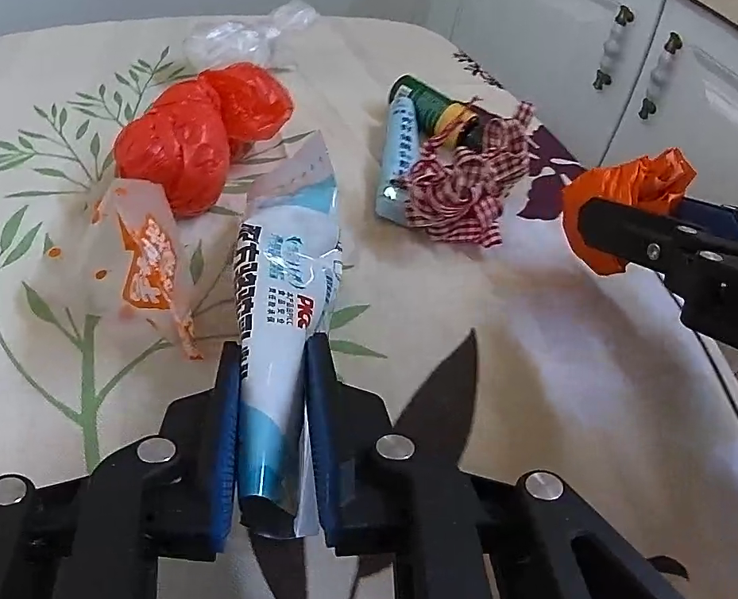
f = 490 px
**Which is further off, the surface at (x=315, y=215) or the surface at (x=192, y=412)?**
The surface at (x=315, y=215)

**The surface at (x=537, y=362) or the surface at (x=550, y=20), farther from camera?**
The surface at (x=550, y=20)

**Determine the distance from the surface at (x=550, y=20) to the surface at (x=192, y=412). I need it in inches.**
Around 27.0in

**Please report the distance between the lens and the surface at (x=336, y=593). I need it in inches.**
Around 4.3in

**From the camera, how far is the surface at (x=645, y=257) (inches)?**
Around 5.5in

